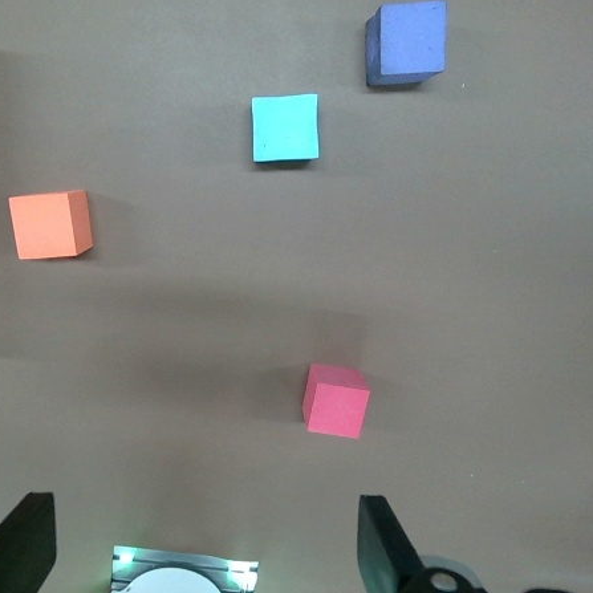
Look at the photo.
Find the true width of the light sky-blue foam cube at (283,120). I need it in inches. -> 2.4 in.
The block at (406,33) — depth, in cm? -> 45.8 cm.
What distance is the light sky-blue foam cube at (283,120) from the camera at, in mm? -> 481 mm.
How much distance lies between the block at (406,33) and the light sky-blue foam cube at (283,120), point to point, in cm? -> 13.2 cm.
